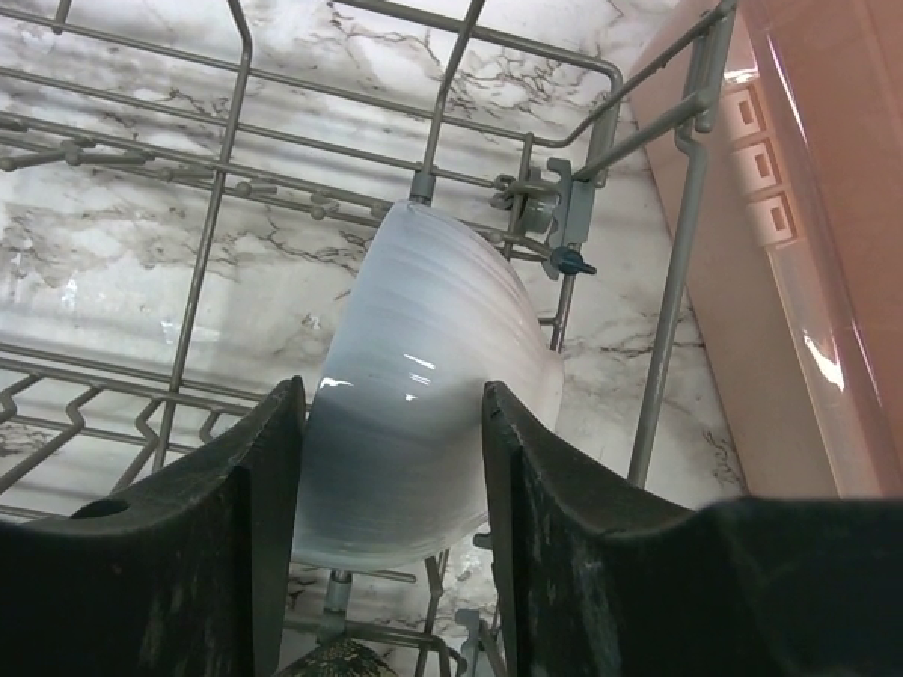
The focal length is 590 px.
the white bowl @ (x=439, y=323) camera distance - 15 cm
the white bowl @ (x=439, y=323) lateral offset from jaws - 1 cm right
